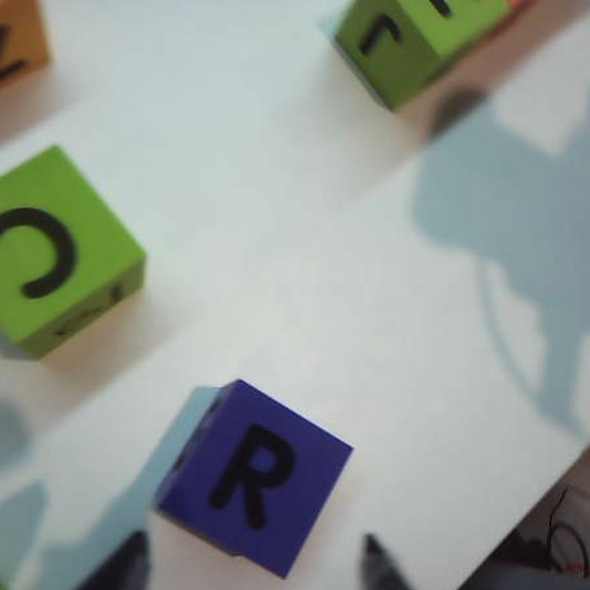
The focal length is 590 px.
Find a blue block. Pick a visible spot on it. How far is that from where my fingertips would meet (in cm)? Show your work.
Where the fingertips would meet: pixel (253, 556), depth ≈ 9.5 cm
Blue block: pixel (252, 478), depth ≈ 20.5 cm
Forward = object depth - fingertip depth = 20.5 - 9.5 = 11.0 cm
Right of the fingertips ≈ -1.1 cm
Down from the fingertips ≈ 1.8 cm
Total distance = √(forward² + right² + down²) = √(11.0² + (-1.1)² + 1.8²) = 11.2 cm
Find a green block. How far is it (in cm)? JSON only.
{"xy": [33, 242], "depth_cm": 19.9}
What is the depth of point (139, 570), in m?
0.085
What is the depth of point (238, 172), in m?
0.278
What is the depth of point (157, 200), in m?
0.265
